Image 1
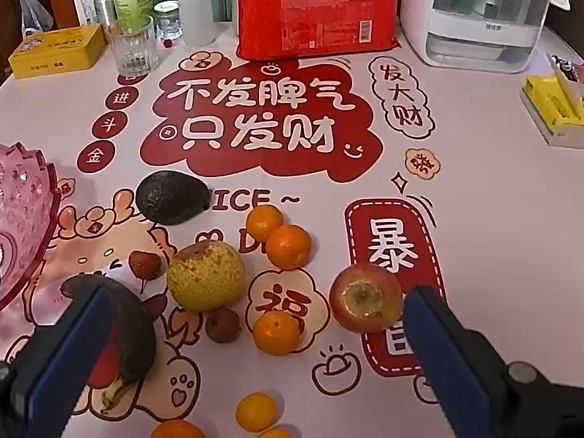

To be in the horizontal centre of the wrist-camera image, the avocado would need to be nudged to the right.
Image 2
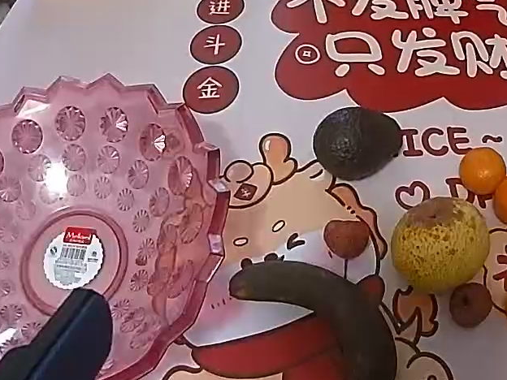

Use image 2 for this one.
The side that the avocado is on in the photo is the right.
